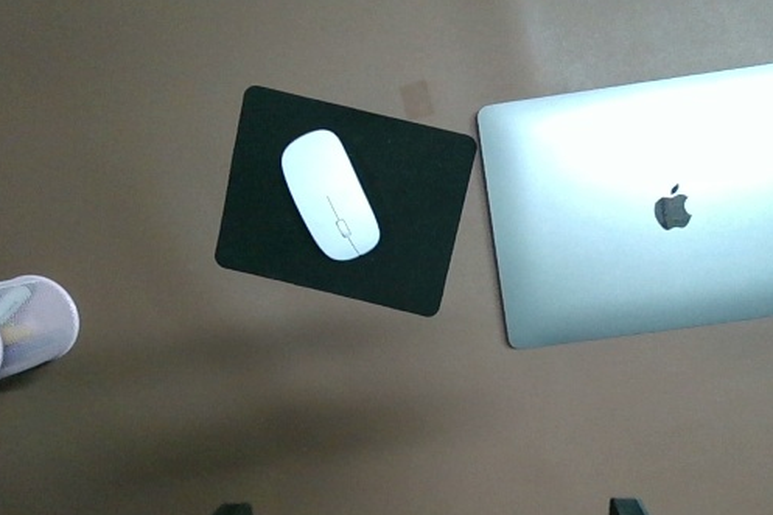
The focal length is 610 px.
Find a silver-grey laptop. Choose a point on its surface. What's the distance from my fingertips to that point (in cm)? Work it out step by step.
Where the fingertips would meet: pixel (435, 514), depth ≈ 16.4 cm
Silver-grey laptop: pixel (657, 206), depth ≈ 50.7 cm
Forward = object depth − fingertip depth = 50.7 − 16.4 = 34.3 cm
Right of the fingertips ≈ 16.5 cm
Down from the fingertips ≈ -13.0 cm
Total distance = √(forward² + right² + down²) = √(34.3² + 16.5² + (-13.0)²) = 40.2 cm
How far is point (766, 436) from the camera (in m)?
0.539
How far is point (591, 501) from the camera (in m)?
0.555
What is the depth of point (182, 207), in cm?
53.3
